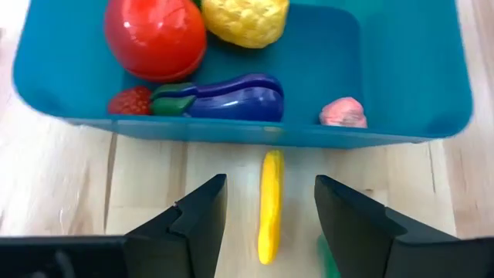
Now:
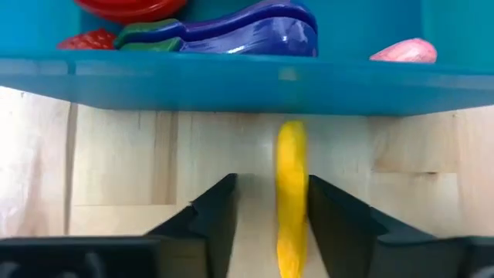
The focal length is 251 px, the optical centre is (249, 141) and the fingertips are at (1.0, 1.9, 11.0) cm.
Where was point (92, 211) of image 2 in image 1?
[124, 211]
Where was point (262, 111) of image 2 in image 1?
[251, 144]
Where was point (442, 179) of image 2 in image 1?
[376, 194]
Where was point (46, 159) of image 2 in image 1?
[93, 172]
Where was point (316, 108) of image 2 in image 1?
[286, 143]
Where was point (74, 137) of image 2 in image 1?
[114, 157]
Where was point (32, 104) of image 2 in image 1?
[85, 133]
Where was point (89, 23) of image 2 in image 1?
[130, 80]
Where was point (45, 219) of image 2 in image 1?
[90, 216]
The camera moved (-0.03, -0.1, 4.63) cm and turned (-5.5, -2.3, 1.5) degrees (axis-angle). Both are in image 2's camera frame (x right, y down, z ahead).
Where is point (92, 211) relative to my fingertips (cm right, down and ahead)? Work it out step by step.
Same point in image 1: (124, 211)
Lens distortion: small
With the camera's turn undone = (124, 211) rotated by (5.5, 2.3, -1.5) degrees = (140, 188)
Disparity in x = 140 − 92 = 48 px
Pixels from centre = 140 − 249 = -109 px
Depth = (focal length × move right − pixels from centre × move ahead) ÷ disparity = (251 × (-0.03) − (-109) × 4.63) ÷ 48 = (-7.53 − (-504.67)) ÷ 48 = 497.14 ÷ 48 = 10.4 cm
Right of the camera = (x − centre x) × depth ÷ focal length = (92 − 249) × 10.4 ÷ 251 = -6.5 cm
Down from the camera = (y − centre y) × depth ÷ focal length = (211 − 141) × 10.4 ÷ 251 = 2.9 cm
From the fingertips = (right, down, depth) − fingertips = (-6.5, 2.9, 10.4) − (1.0, 1.9, 11.0) = (-7.5, 1.0, -0.6) cm
Is that point where the fingertips would close? no
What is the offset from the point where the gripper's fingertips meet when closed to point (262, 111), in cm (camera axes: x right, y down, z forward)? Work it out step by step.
Same point in image 1: (251, 144)
Lens distortion: small
With the camera's turn undone = (251, 144) rotated by (5.5, 2.3, -1.5) degrees = (261, 120)
Disparity in y = 120 − 111 = 9 px, too small to triangulate
Depth ≈ 11.0 cm
Right of the camera = (x − centre x) × depth ÷ focal length = (262 − 249) × 11.0 ÷ 251 = 0.6 cm
Down from the camera = (y − centre y) × depth ÷ focal length = (111 − 141) × 11.0 ÷ 251 = -1.3 cm
From the fingertips = (right, down, depth) − fingertips = (0.6, -1.3, 11.0) − (1.0, 1.9, 11.0) = (-0.4, -3.2, 0.0) cm
Is that point where the fingertips would close? no
